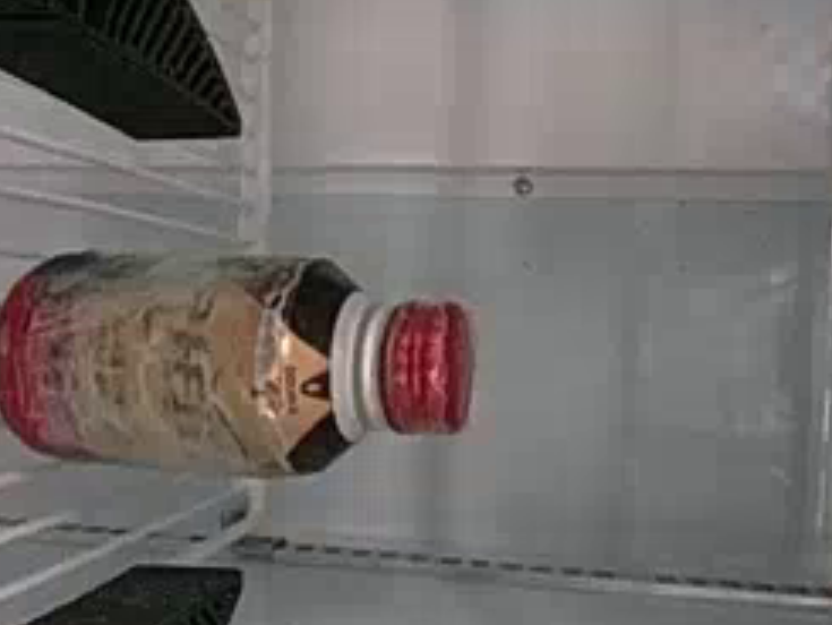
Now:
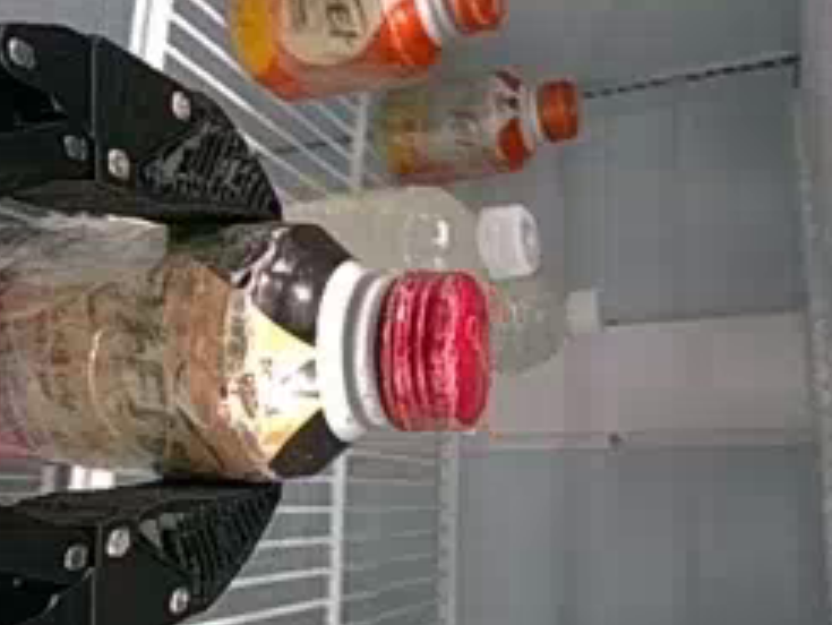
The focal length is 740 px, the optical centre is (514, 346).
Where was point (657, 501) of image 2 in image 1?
[581, 277]
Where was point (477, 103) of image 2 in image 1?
out of view
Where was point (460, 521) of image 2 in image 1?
hidden
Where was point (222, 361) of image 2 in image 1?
moved
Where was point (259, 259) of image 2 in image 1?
moved
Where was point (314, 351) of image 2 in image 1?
moved
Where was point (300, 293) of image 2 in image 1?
moved
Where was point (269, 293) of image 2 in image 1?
moved
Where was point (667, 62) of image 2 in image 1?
out of view
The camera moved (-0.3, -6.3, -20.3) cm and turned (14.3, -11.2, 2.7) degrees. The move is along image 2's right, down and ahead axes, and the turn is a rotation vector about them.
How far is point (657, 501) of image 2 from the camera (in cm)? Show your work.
Match in image 1: (581, 277)
Lens distortion: small
Without the rotation = (581, 277) rotated by (-14.3, 11.2, -2.7) degrees = (734, 457)
Shift in x = 734 - 657 = 77 px
Pixels from centre = 734 - 514 = 220 px
Depth = (focal length × move right - pixels from centre × move ahead) / shift = (740 × (-0.3) - 220 × (-20.3)) / 77 = (-222 - (-4466)) / 77 = 4244 / 77 = 55.1 cm
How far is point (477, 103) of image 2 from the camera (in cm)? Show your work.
Match in image 1: out of view, so can't triangulate
Estimated depth ≈ 47.3 cm
